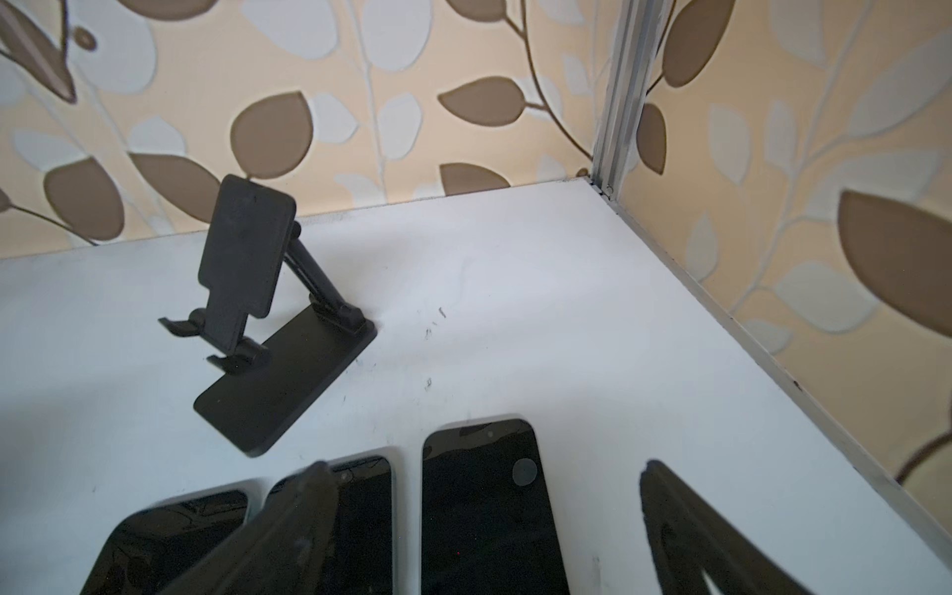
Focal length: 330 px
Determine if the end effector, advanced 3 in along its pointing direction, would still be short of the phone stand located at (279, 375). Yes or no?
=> Yes
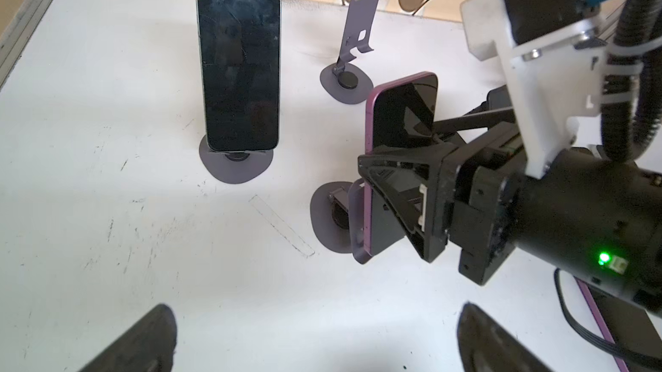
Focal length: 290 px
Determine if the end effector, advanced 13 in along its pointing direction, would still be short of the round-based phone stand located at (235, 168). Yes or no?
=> No
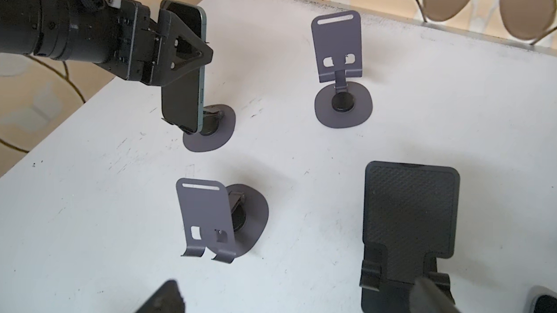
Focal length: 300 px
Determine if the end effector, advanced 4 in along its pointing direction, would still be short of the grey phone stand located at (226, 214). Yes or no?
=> Yes
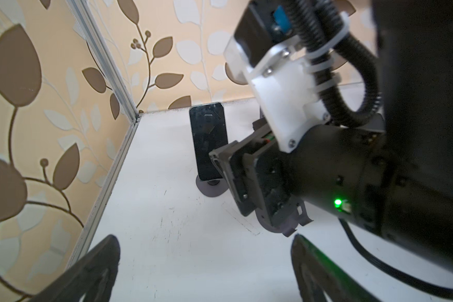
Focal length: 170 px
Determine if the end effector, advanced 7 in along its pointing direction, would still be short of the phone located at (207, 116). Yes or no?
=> Yes
